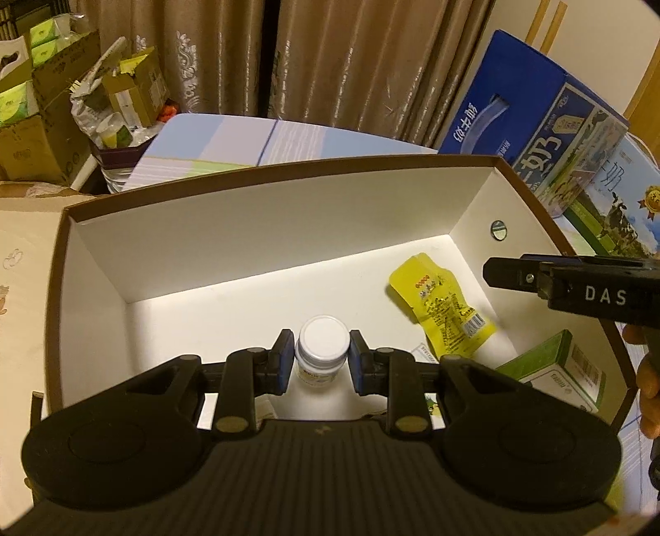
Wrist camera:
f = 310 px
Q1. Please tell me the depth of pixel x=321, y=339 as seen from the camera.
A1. 5.2 in

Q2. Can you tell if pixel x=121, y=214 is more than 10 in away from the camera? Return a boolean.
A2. false

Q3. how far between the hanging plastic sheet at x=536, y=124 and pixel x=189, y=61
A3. I don't see any hanging plastic sheet in this image.

